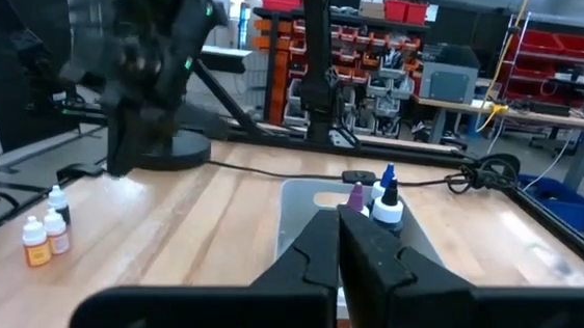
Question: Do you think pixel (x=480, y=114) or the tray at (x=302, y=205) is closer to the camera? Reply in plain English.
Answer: The tray at (x=302, y=205) is nearer the lens.

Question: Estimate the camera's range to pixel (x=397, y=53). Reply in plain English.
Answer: 2.1 m from the camera.

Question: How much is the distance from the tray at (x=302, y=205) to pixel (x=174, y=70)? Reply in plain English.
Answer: Straight line: 0.2 m.

